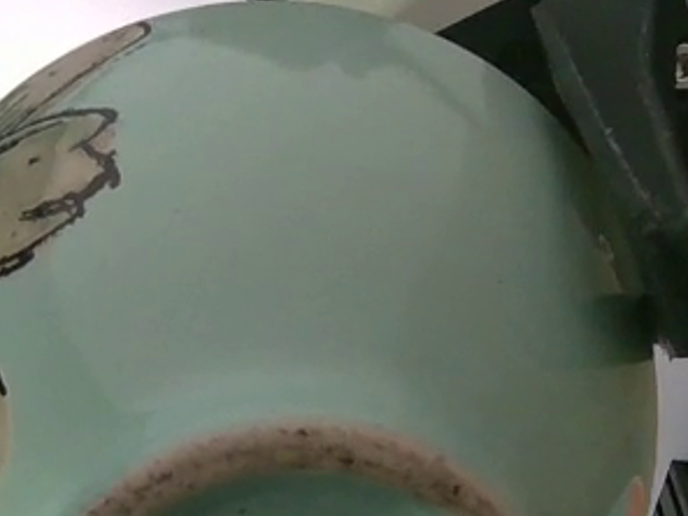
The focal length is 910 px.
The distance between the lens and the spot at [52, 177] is 10.3cm.
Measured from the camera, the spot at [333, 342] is 8.9cm away.
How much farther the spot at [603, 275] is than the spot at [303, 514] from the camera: 2.9cm.
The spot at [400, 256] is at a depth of 9.6cm.
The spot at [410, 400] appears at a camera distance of 8.8cm.
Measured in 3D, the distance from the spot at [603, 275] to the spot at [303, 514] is 5.1cm.
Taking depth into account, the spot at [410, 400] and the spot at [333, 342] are 0.9cm apart.
